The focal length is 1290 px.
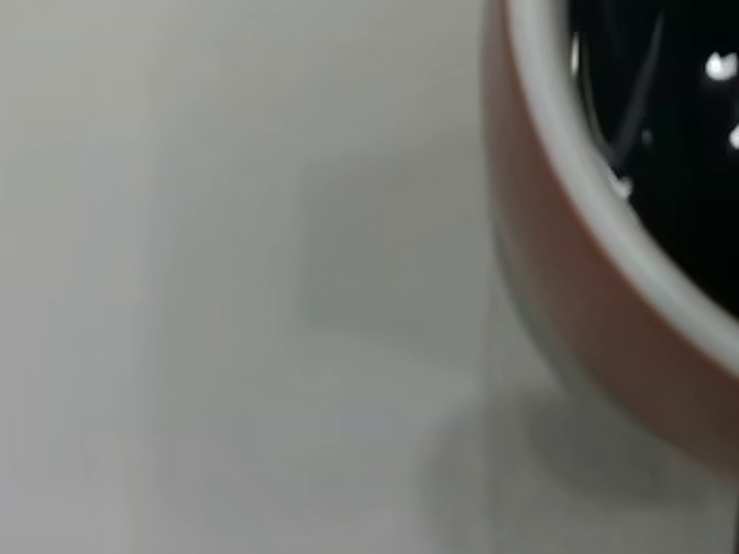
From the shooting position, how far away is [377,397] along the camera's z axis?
194mm

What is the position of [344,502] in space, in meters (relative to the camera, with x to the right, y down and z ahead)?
(-0.004, 0.034, 0.194)

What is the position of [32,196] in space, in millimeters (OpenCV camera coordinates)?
(-52, -13, 209)

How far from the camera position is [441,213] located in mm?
195

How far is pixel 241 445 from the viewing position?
198mm

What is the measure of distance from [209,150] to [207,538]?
0.06m

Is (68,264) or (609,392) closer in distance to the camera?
(609,392)

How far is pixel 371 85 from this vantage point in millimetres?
200

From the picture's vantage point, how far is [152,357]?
0.20 meters

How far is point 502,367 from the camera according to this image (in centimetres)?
19.1

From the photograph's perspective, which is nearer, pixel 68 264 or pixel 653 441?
pixel 653 441

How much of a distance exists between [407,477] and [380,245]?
3.5cm

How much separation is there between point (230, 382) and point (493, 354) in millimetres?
41

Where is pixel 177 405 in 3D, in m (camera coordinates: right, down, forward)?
(-0.029, 0.020, 0.201)

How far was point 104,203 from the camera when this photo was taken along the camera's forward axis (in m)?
0.21

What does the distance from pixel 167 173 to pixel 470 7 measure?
0.176ft

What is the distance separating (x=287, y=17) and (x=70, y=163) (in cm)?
4.1

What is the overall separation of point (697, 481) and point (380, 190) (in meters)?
0.06

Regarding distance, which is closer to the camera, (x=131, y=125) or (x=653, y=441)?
(x=653, y=441)

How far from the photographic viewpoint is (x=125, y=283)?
0.671ft

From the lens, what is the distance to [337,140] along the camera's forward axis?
200mm
